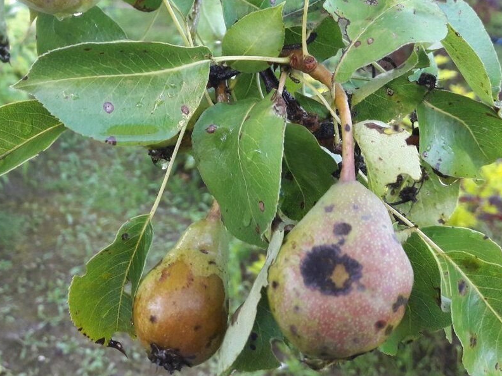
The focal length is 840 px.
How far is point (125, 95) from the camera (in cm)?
31.9
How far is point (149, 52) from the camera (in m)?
0.320
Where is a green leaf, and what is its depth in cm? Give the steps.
Pixel: (120, 88)
Edge pixels: (14, 85), (204, 88)
Size in the image = √((204 - 14)² + (88 - 85)²) = 190 px
Physical size ≈ 7.2 cm
Distance = focal length · physical size / size in the image = 840 · 7.2 / 190 = 31.8 cm
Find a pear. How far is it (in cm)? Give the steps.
Pixel: (340, 276)
Edge pixels: (324, 360), (359, 182)
Size in the image = √((359 - 324)² + (360 - 182)²) = 181 px
Physical size ≈ 6.1 cm
Distance = focal length · physical size / size in the image = 840 · 6.1 / 181 = 28.3 cm
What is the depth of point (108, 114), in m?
0.313
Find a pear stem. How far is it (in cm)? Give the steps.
Pixel: (337, 102)
Edge pixels: (301, 52), (355, 179)
Size in the image = √((355 - 301)² + (179 - 52)²) = 138 px
Physical size ≈ 5.4 cm
Distance = focal length · physical size / size in the image = 840 · 5.4 / 138 = 32.9 cm
